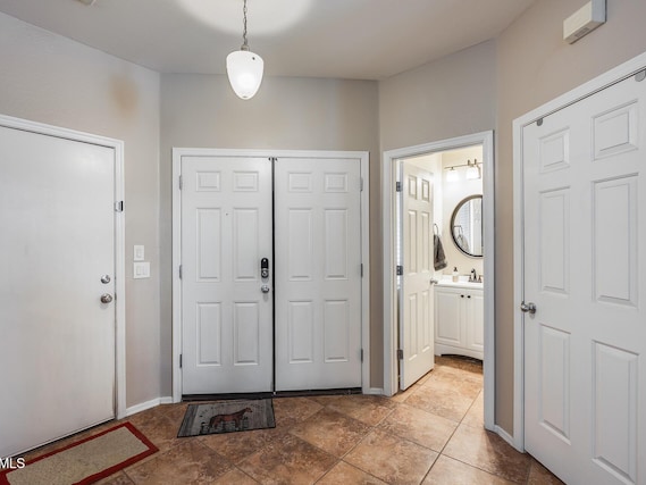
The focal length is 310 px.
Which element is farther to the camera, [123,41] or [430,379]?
[430,379]

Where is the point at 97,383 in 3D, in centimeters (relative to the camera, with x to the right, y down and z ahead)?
(-163, 101, 214)

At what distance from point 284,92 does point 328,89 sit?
383mm

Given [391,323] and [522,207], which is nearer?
[522,207]

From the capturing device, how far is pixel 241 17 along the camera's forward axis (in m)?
1.89

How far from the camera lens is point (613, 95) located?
1.46 meters

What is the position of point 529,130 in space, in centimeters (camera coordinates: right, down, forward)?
(124, -68, 193)

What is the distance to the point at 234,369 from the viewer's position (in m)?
2.57

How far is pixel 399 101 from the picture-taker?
2.63 meters

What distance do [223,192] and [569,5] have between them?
2421 millimetres

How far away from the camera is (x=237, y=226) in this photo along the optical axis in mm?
2577

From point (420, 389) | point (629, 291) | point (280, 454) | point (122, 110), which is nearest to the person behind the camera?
point (629, 291)

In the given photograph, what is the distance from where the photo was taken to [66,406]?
6.53 feet

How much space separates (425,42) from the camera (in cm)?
222

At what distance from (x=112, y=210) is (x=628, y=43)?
305cm

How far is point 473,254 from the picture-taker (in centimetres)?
379

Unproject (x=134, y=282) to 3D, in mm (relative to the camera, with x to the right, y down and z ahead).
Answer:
(-1478, 310, 2343)

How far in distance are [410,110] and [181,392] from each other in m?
2.99

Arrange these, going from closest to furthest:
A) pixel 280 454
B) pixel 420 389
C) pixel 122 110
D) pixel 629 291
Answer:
pixel 629 291 → pixel 280 454 → pixel 122 110 → pixel 420 389

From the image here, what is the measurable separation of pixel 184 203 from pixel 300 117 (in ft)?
4.00

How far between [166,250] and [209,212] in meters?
0.47

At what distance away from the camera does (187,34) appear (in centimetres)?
203

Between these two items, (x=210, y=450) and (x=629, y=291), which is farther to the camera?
(x=210, y=450)
